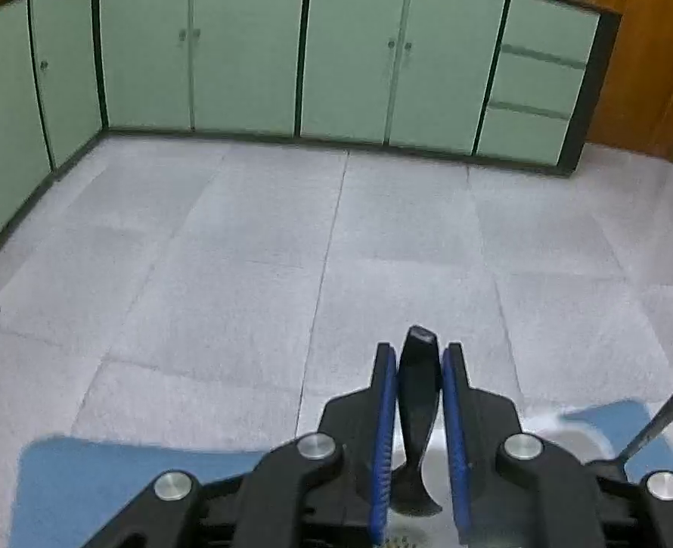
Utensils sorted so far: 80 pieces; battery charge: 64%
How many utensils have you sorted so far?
80 pieces
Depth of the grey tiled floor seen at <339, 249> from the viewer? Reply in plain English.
It's 54.4 in away.
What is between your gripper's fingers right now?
A dark, glossy utensil handle is between the fingers.
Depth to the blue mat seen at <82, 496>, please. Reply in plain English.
Estimated at 11.7 in.
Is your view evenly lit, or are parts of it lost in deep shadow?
The view is fairly evenly lit, with no large areas lost in deep shadow.
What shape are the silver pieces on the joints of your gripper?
Round, like flat discs
